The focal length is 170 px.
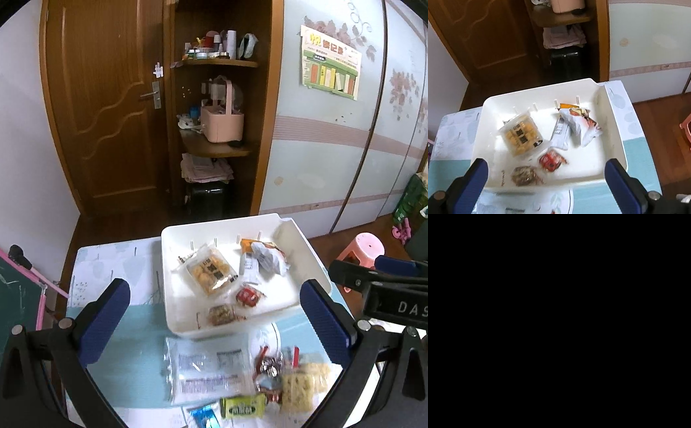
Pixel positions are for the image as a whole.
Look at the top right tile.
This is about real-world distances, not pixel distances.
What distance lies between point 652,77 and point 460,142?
3.784 feet

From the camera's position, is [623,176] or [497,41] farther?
[497,41]

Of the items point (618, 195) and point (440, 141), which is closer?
point (618, 195)

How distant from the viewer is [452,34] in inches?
48.10

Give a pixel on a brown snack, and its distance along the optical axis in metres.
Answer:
(525, 175), 0.345 metres

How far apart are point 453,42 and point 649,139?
72.46 inches

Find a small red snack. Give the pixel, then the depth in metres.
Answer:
(551,160), 0.359 metres

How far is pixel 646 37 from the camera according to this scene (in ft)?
2.586

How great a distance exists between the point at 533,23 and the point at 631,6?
0.877m

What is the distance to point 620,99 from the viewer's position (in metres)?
0.463

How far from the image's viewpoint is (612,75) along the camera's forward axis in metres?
0.992

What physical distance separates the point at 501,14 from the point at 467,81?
33.49 inches

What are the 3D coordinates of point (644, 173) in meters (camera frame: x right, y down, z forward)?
(0.196, 0.147, 0.328)

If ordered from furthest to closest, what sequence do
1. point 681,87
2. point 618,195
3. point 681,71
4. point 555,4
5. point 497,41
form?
point 497,41, point 681,87, point 681,71, point 555,4, point 618,195

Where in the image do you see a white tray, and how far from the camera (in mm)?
(615, 134), 332 mm

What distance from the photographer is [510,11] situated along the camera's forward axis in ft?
3.867

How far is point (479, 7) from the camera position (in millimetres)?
1097

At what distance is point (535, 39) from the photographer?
1430 mm

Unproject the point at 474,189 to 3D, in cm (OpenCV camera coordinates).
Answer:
(-5.0, 5.0, 8.4)

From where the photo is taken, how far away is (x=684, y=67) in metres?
0.971

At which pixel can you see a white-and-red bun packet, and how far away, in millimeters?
[582,126], 360 millimeters
